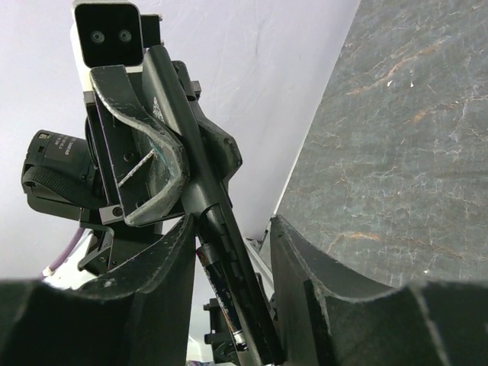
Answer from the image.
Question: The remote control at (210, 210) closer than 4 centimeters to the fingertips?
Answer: yes

